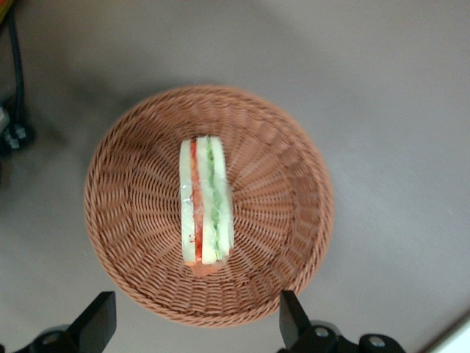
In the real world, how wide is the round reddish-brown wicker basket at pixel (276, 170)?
Around 11 inches across.
